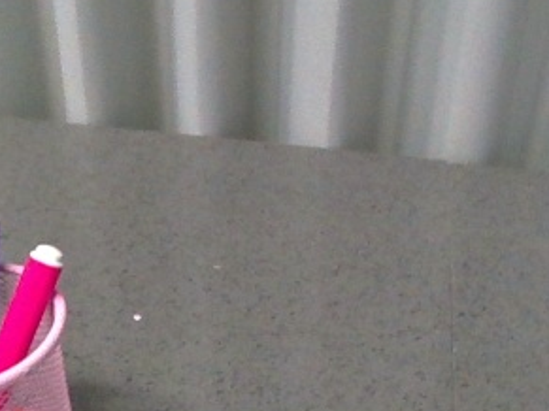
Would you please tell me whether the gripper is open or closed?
No gripper is visible in this photo, so I'm afraid I can't tell whether it is open or closed.
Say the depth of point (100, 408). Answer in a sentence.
Point (100, 408) sits 0.393 meters from the camera.
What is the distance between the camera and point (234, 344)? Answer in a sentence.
The estimated depth of point (234, 344) from the camera is 0.444 meters.
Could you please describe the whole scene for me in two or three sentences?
The photo shows a mostly bare, speckled grey surface with pale grey, curtain-like folds behind it. At the lower left, a pink mesh holder is partly in view, with a bright pink, white-tipped marker-like object standing in it.
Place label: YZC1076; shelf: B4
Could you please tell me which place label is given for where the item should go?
The place label given is YZC1076.
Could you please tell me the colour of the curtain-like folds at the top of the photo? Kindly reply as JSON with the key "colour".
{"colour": "grey"}
